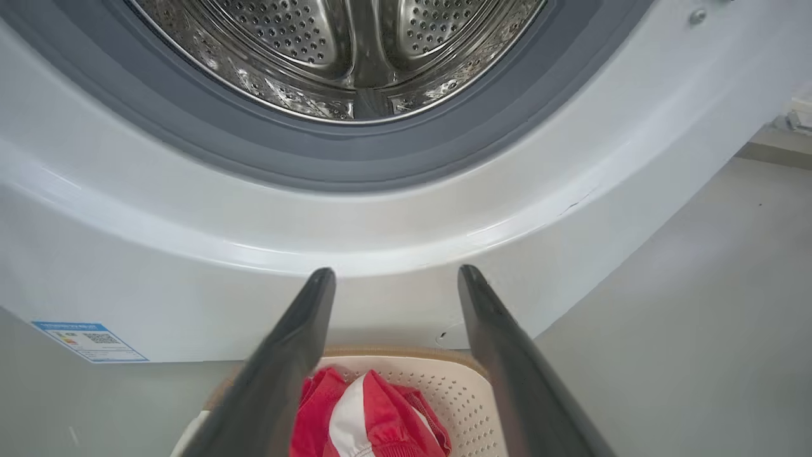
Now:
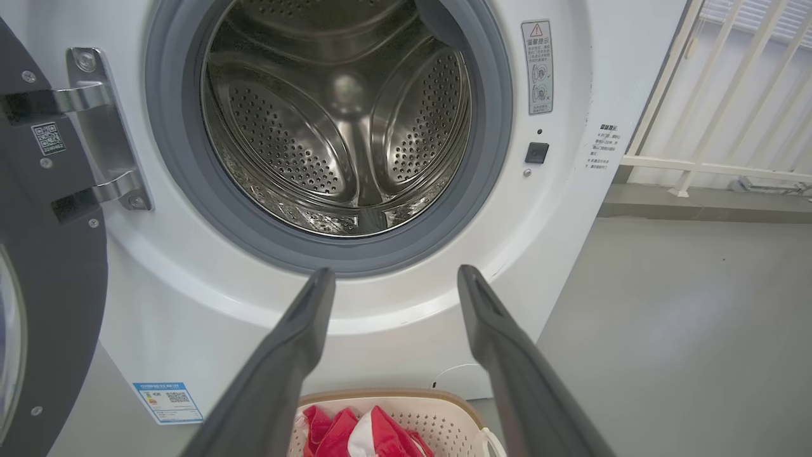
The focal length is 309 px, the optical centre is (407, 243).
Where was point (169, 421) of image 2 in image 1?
[103, 360]
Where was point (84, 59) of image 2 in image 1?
out of view
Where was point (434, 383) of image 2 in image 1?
[443, 333]
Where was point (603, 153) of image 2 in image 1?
out of view
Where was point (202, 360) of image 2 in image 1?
[119, 299]
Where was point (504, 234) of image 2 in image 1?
[608, 140]
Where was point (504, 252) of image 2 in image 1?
[597, 172]
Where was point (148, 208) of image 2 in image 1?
out of view
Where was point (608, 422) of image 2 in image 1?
[627, 378]
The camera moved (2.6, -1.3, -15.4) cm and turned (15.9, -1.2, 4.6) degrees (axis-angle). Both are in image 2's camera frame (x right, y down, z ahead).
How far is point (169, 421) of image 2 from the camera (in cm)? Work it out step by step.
Match in image 1: (103, 360)
Lens distortion: too large to triangulate
Depth ≈ 45.7 cm
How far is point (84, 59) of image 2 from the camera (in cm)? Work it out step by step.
Match in image 1: out of view, so can't triangulate
Depth ≈ 22.4 cm
